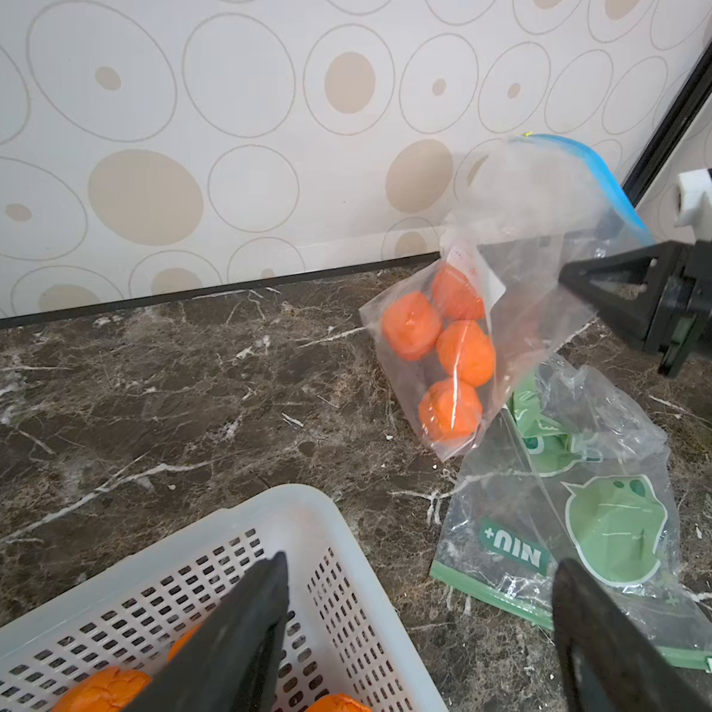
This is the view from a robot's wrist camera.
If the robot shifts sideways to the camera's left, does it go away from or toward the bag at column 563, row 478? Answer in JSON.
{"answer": "away from"}
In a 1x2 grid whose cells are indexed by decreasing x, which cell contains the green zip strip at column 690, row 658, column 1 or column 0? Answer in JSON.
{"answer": "column 0"}
